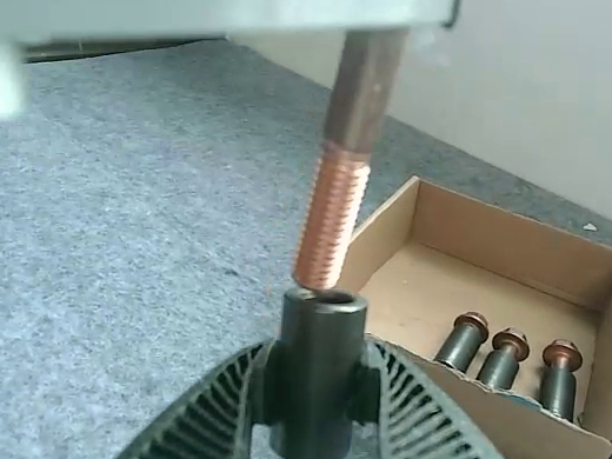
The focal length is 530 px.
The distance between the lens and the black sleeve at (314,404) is 11.0cm.
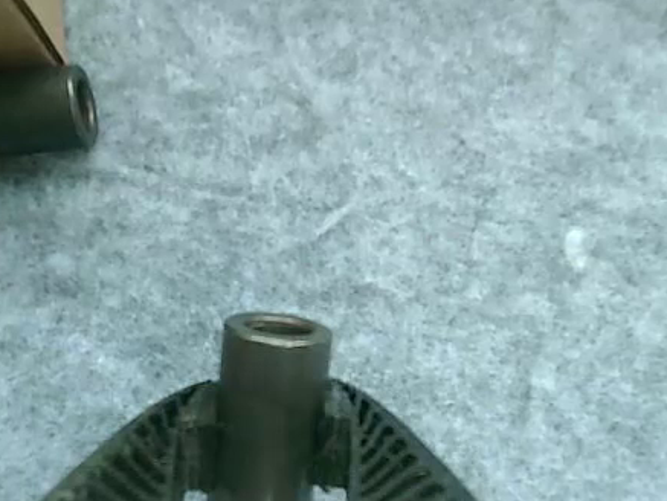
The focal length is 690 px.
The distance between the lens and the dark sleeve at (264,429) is 10.8cm.
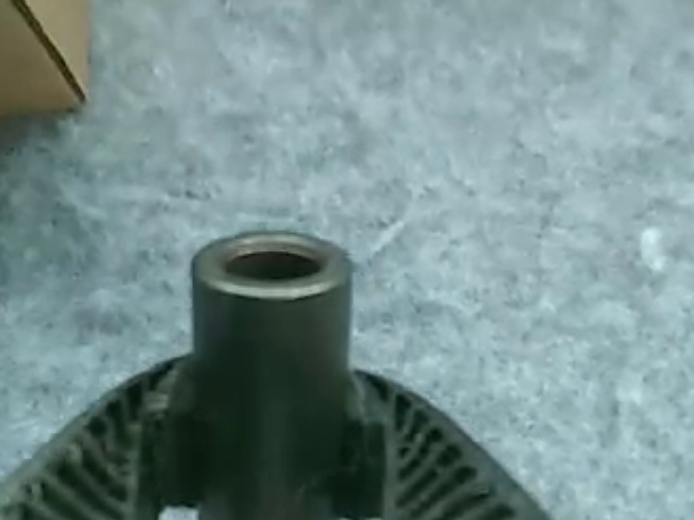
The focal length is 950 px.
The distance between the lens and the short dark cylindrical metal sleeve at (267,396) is 10.7cm.
